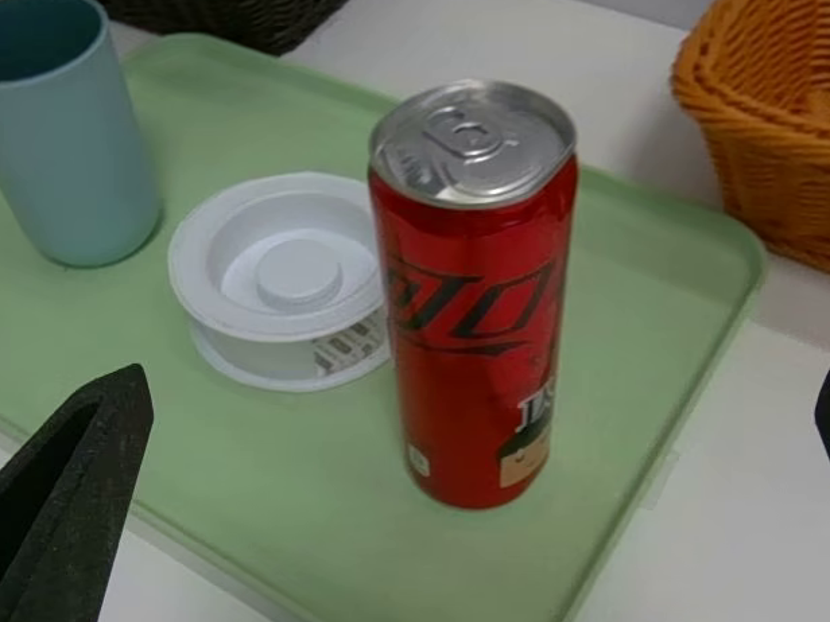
Which side of the can at (x=473, y=163), left or right, should a spoon go if it must sit between the can at (x=473, y=163) and the cup at (x=96, y=206) in the picture?
Left

Sweeping your eyes across this photo in one direction, from which side, right or left, should you start so that the can at (x=473, y=163) is seen before the cup at (x=96, y=206)?
Right

Does reaching the can at (x=473, y=163) with the camera take a longer move than reaching the cup at (x=96, y=206)?
No

